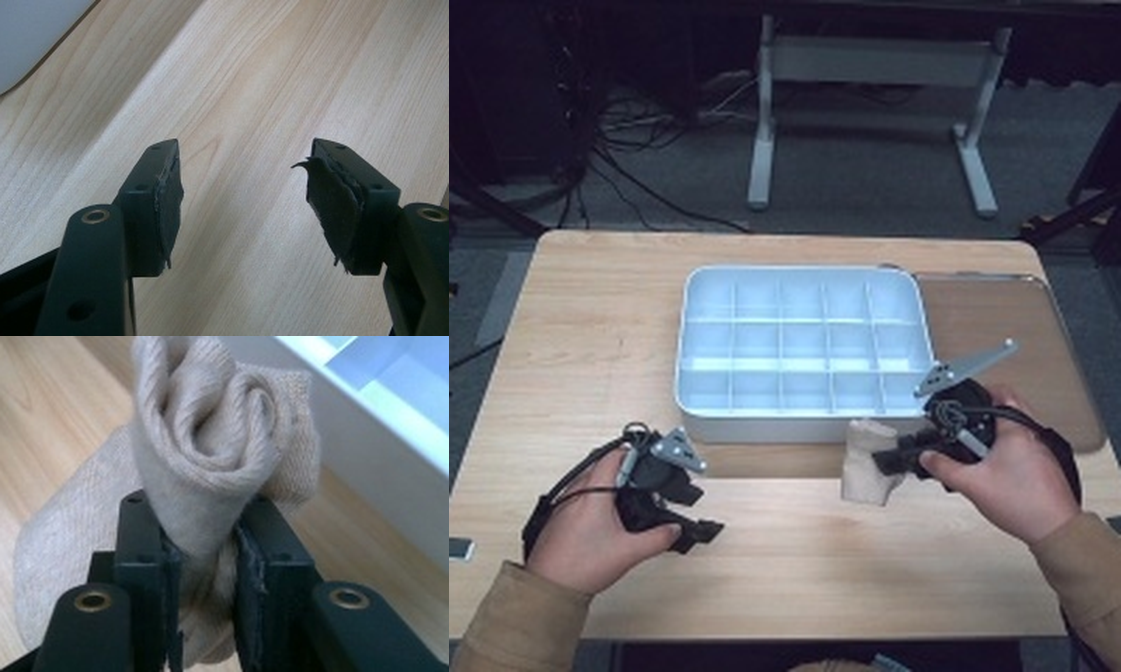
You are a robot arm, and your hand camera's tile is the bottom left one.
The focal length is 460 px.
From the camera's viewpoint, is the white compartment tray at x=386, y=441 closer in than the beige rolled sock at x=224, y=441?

no

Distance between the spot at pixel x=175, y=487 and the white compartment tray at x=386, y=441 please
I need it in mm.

It comes to 103 mm.

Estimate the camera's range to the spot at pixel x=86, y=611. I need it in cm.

Depth: 6.4 cm.

